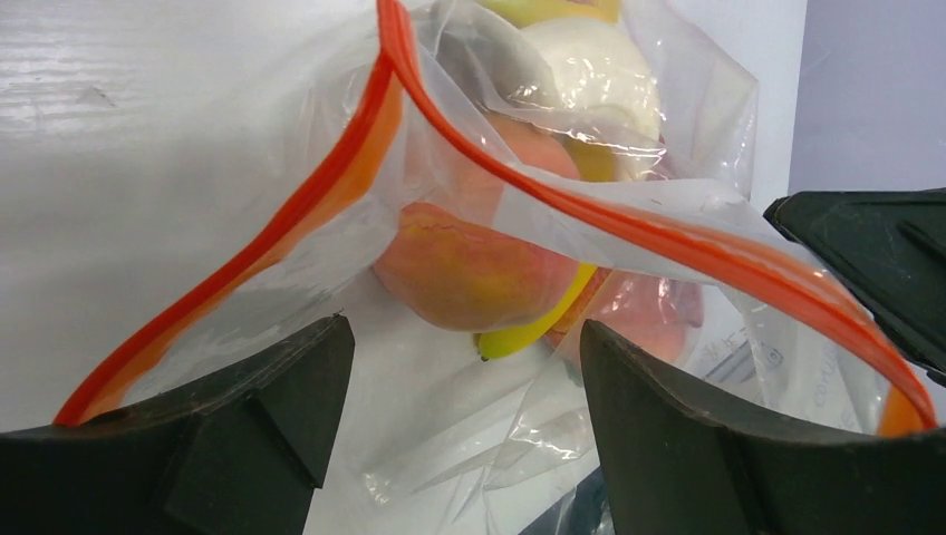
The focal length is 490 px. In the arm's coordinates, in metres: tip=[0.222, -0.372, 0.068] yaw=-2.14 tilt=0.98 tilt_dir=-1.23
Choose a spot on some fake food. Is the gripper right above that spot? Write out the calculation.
Fake food: pixel (469, 273)
Where the gripper would land: (369, 295)
Error right in the picture ≈ 0.010 m
Error up in the picture ≈ 0.015 m
Picture right, in the arm's axes = (cos(yaw), sin(yaw)) = (cos(-2.14), sin(-2.14)) = (-0.539, -0.842)
Picture up, in the arm's axes = (-sin(yaw), cos(yaw)) = (0.842, -0.539)
Move = error right * picture right + error up * picture up = 0.010 * (-0.539, -0.842) + 0.015 * (0.842, -0.539) = (0.007, -0.017) m
Target = tip + move = (0.222, -0.372) + (0.007, -0.017) = (0.229, -0.389) m
Distance to move = sqrt(0.007^2 + (-0.017)^2) = 0.018 m
Lined up (within 0.02 m)? 0.018 < 0.02, so yes
